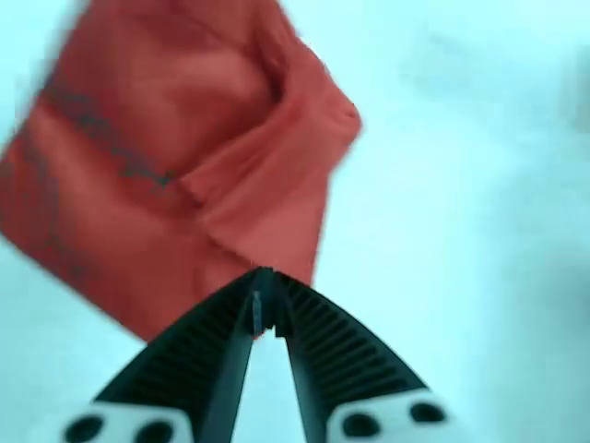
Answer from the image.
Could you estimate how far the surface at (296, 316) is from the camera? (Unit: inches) 4.3 in from the camera.
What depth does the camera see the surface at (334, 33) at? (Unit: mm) That's 179 mm.
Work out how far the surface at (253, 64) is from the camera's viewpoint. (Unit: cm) Estimated at 17.8 cm.
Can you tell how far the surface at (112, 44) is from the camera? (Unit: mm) Its depth is about 175 mm.
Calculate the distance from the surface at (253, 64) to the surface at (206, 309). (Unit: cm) My estimate is 11.3 cm.
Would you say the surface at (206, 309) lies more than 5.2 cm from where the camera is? Yes
